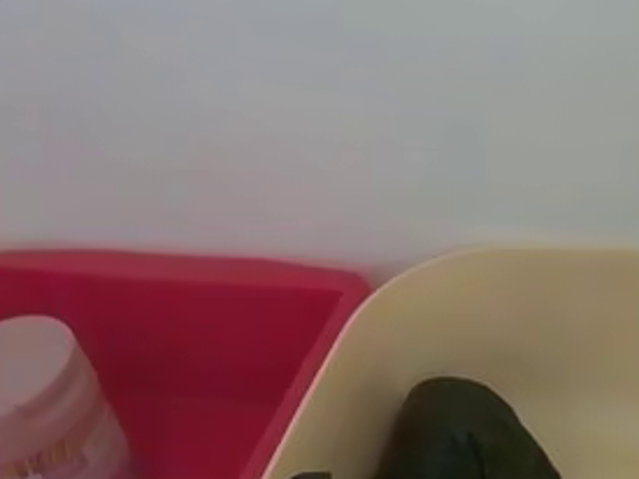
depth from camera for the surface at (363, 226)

14 inches

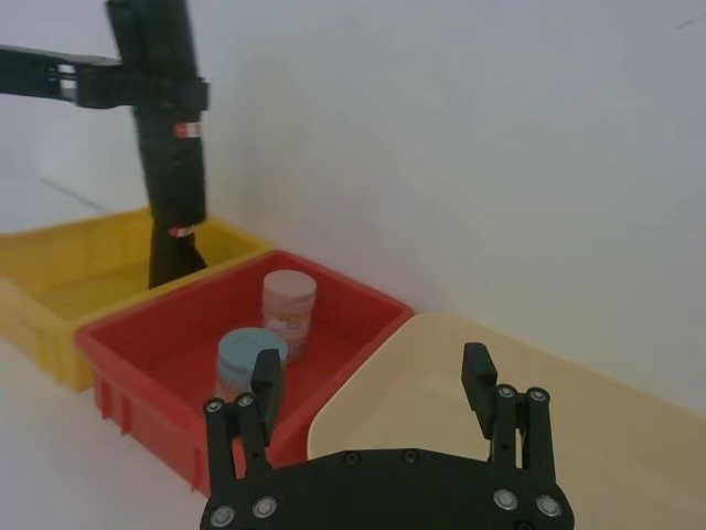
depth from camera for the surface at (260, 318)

19 inches

